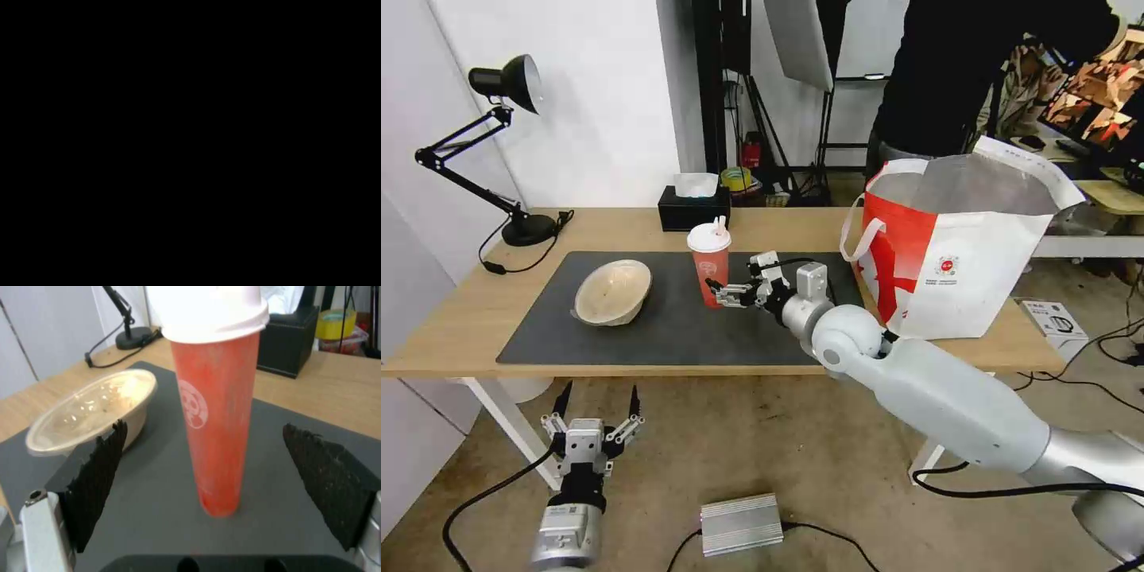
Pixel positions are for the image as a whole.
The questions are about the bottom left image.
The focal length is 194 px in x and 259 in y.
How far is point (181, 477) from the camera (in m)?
0.29
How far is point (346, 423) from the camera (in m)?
0.32
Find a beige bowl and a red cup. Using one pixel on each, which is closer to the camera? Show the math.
Beige bowl: pixel (91, 409), depth ≈ 35.7 cm
Red cup: pixel (214, 421), depth ≈ 15.8 cm
Depths: 15.8 < 35.7
Closer: red cup
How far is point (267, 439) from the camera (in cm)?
31.7
